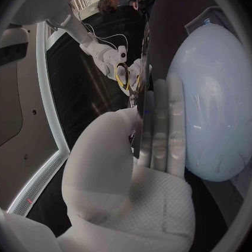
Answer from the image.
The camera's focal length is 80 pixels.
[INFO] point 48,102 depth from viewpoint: 90.2 centimeters.
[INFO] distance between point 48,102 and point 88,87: 69.6 centimeters.
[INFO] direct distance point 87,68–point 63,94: 50.4 centimeters.
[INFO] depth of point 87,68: 97.8 centimeters.
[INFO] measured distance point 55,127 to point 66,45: 106.9 centimeters.
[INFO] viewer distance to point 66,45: 80.4 centimeters.
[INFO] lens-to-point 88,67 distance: 97.6 centimeters.
